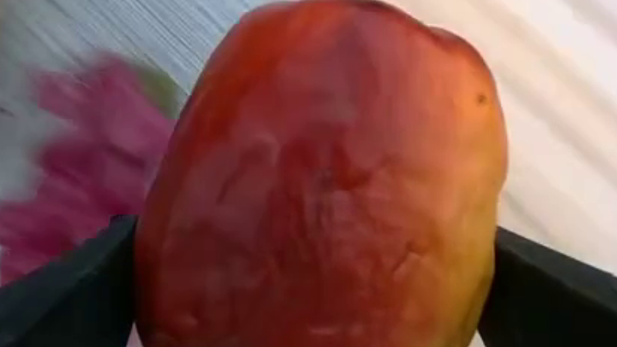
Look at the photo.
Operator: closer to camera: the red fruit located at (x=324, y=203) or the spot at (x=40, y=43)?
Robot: The red fruit located at (x=324, y=203) is closest.
